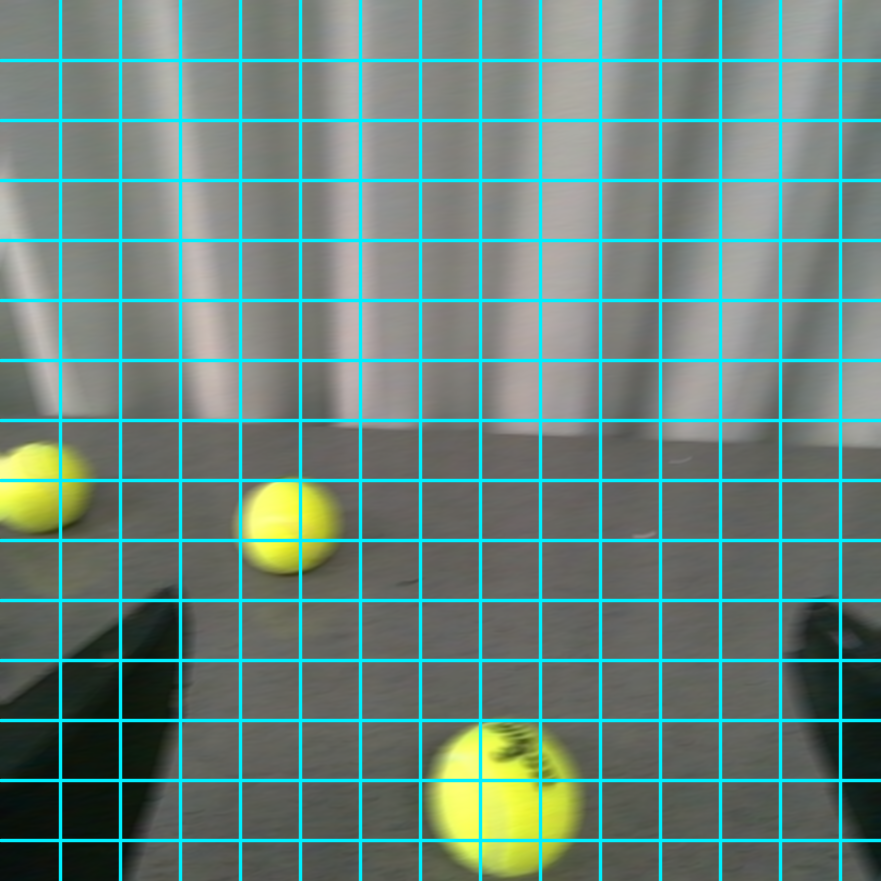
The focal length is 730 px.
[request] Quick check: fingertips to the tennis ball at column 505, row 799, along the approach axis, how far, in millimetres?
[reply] roughly 121 millimetres
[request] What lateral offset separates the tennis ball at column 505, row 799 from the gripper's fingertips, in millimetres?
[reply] right: 29 millimetres
